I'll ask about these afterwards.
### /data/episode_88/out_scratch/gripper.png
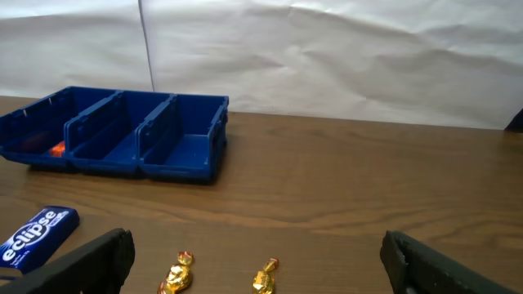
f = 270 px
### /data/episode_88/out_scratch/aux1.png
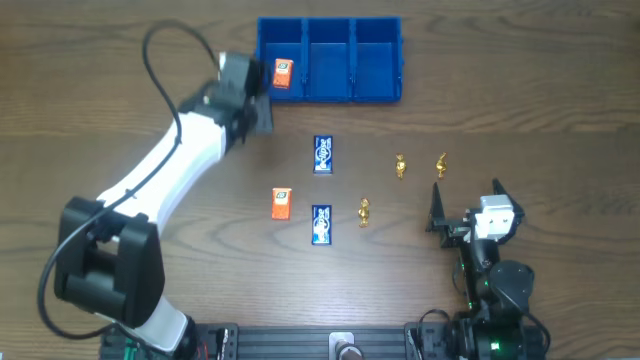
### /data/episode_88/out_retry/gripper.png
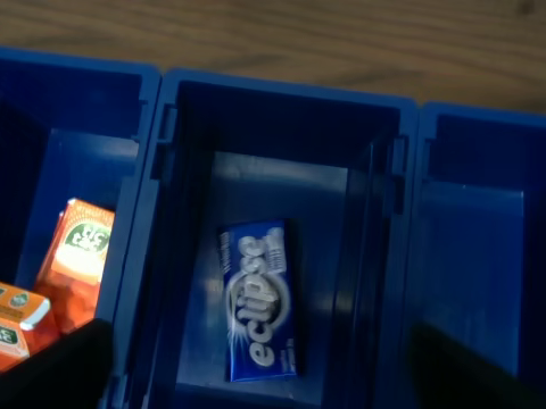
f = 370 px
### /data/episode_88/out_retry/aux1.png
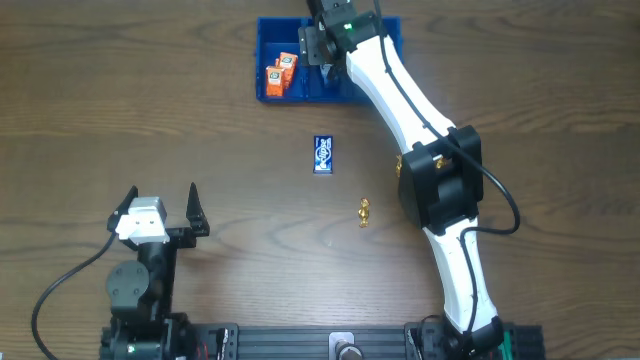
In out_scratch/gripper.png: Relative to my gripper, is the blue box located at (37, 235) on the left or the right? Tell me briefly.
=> Hmm, left.
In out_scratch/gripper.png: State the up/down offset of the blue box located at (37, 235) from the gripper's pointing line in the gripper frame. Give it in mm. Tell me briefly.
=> Just 127 millimetres down.
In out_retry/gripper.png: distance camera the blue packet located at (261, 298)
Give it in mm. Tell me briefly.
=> Roughly 185 millimetres.
